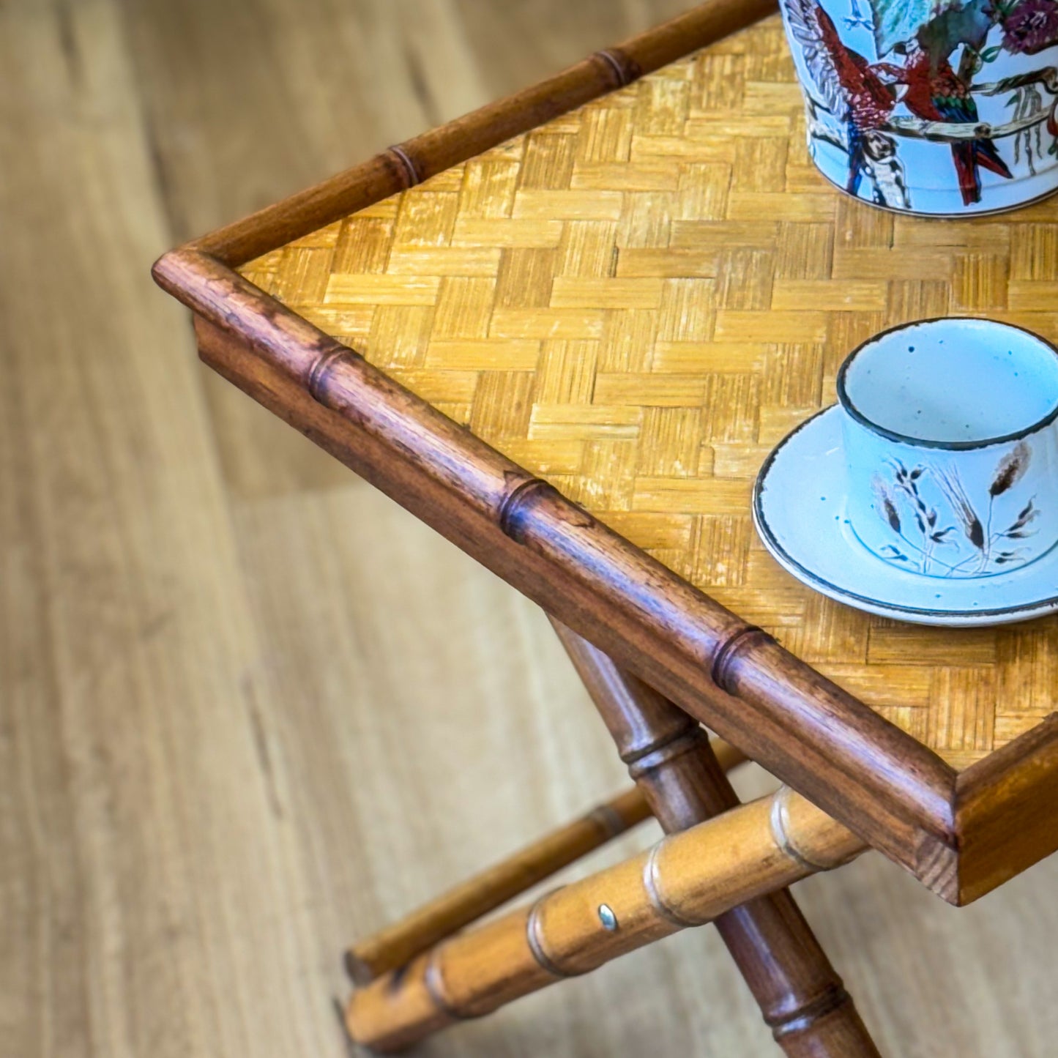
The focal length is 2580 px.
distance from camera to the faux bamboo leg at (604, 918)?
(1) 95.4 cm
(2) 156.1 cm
(1)
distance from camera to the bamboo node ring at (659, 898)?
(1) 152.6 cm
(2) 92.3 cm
(2)
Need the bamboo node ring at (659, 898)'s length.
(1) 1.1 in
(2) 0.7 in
(1)
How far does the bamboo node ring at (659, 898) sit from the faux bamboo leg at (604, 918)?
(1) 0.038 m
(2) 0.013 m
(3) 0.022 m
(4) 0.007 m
(1)
